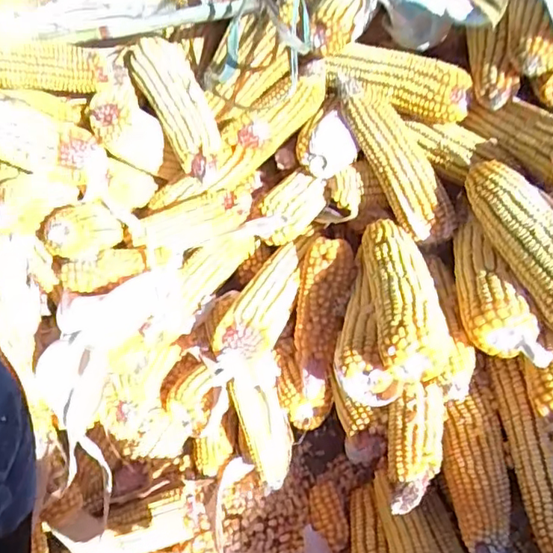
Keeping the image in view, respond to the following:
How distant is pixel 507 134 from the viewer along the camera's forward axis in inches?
22.88

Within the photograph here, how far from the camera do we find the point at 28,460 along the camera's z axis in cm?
43.2

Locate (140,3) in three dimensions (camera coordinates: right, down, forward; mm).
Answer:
(-161, -324, 701)

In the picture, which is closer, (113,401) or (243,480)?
(113,401)

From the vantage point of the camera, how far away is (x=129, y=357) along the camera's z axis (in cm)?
56.9

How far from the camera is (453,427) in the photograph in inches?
21.11

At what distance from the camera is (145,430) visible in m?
0.65

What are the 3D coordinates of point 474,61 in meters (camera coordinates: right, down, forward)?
(0.196, -0.212, 0.583)

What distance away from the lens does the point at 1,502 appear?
414 millimetres

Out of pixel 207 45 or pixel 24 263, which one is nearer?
pixel 24 263

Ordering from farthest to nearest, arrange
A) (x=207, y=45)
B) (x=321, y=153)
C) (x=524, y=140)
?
1. (x=207, y=45)
2. (x=321, y=153)
3. (x=524, y=140)

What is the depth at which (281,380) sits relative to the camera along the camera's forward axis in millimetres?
627

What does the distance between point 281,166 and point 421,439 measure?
0.34 m

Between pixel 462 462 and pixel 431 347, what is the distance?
0.13m

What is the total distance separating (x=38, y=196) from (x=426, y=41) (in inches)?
16.98

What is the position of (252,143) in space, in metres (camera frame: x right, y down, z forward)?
(-0.024, -0.133, 0.592)

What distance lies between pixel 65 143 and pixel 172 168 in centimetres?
14.0

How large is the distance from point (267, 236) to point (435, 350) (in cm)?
23.0

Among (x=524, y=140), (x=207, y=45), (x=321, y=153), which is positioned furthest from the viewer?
(x=207, y=45)

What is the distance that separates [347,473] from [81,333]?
0.35 meters

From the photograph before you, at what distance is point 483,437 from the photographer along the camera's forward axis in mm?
520

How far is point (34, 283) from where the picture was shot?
60.0cm

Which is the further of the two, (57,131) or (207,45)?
(207,45)
